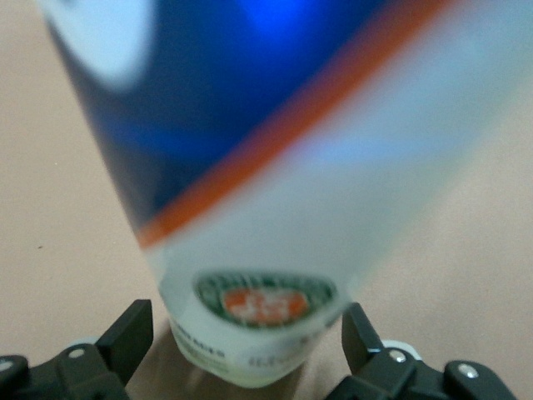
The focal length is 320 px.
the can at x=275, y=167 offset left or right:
0.012 m right.
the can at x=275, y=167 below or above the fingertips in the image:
Above.
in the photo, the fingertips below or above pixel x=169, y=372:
Above.
